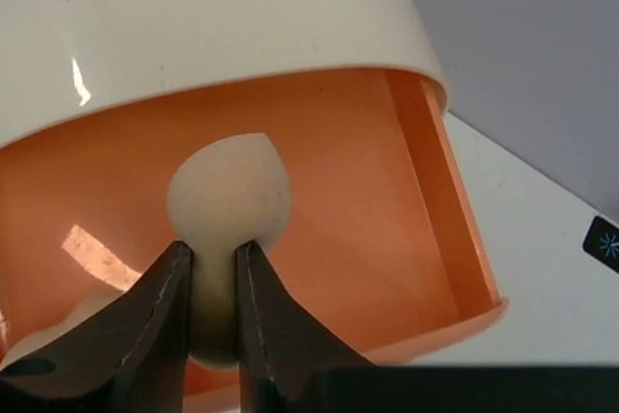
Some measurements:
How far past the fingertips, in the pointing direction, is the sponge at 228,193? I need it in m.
0.012 metres.
